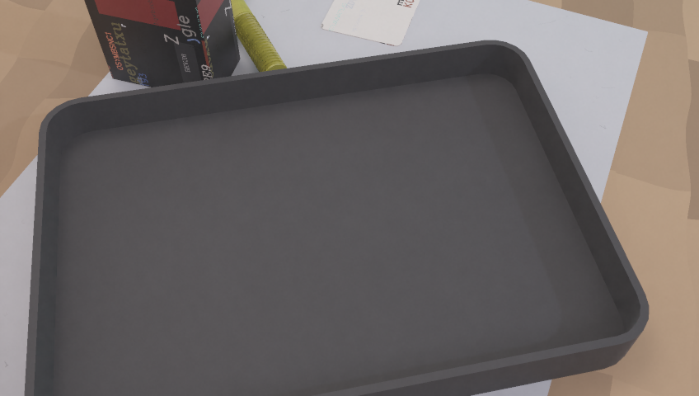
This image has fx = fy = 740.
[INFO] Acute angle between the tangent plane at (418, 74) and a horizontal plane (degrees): 90 deg
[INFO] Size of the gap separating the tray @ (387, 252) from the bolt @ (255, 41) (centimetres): 1.0 cm
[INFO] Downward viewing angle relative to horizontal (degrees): 54 deg
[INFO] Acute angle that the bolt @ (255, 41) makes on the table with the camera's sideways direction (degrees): 63 deg
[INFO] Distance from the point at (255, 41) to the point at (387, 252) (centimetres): 15.8 cm
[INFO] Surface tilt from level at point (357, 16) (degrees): 0 deg
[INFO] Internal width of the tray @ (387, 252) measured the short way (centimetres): 18.7 cm
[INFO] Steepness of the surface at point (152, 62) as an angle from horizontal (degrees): 90 deg
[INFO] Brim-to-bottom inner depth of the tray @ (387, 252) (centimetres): 2.3 cm
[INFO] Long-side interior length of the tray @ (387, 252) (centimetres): 26.4 cm
